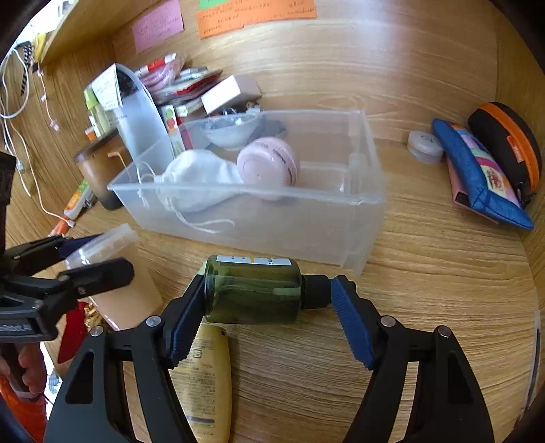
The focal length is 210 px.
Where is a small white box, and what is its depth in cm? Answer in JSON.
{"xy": [235, 90], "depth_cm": 26.0}
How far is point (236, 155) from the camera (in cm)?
30.7
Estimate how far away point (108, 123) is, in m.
0.286
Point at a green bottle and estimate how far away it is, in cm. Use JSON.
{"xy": [245, 289], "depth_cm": 10.1}
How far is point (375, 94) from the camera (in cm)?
25.5
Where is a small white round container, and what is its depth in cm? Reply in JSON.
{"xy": [422, 145], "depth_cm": 23.5}
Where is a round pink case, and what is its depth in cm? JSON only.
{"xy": [267, 160], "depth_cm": 17.9}
